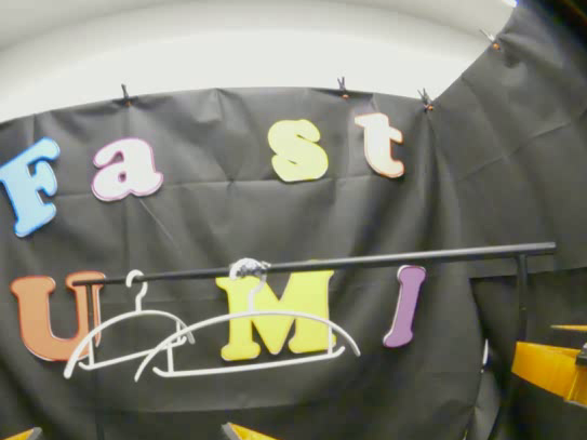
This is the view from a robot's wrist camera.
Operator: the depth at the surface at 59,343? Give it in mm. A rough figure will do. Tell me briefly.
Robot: It's 632 millimetres away.
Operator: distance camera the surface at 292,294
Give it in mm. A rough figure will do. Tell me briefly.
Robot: That's 798 millimetres.
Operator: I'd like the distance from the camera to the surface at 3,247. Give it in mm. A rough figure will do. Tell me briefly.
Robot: Roughly 639 millimetres.
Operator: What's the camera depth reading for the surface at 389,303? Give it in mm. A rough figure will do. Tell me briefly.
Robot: 839 millimetres or so.
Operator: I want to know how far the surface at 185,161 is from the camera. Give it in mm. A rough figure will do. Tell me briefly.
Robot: Roughly 815 millimetres.
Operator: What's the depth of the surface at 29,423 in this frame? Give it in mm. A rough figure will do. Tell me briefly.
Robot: 555 millimetres or so.
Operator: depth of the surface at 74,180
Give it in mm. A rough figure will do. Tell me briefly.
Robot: Roughly 729 millimetres from the viewpoint.
